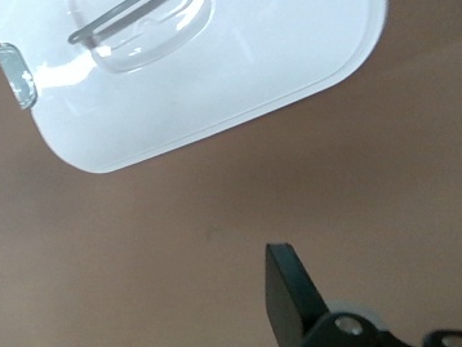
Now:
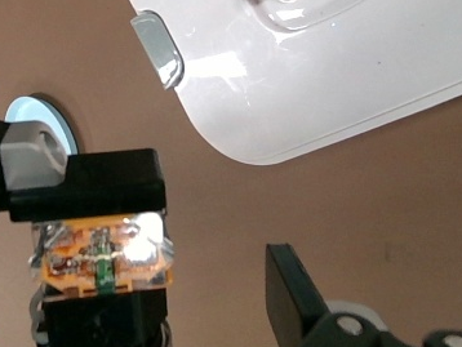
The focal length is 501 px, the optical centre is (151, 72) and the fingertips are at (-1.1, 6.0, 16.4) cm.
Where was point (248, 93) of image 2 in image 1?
[86, 117]
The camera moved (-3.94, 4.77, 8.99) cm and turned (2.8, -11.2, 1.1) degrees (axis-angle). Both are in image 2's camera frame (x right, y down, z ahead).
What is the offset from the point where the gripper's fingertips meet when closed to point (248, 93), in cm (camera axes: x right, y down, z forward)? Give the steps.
Match in image 1: (86, 117)
Lens distortion: small
With the camera's turn undone = (86, 117) rotated by (-2.8, 11.2, -1.1) degrees = (185, 142)
Shift in x = 185 − 248 = -63 px
Pixels from centre = 185 − 151 = 34 px
Depth = (focal length × move right − pixels from centre × move ahead) / shift = (501 × (-3.94) − 34 × 8.99) / (-63) = (-1973.94 − 305.66) / (-63) = -2279.6 / (-63) = 36.2 cm
Right of the camera = (x − centre x) × depth / focal length = (248 − 151) × 36.2 / 501 = 7.0 cm
Down from the camera = (y − centre y) × depth / focal length = (93 − 72) × 36.2 / 501 = 1.5 cm
From the fingertips = (right, down, depth) − fingertips = (7.0, 1.5, 36.2) − (-1.1, 6.0, 16.4) = (8.1, -4.5, 19.8) cm
Between the fingers? no
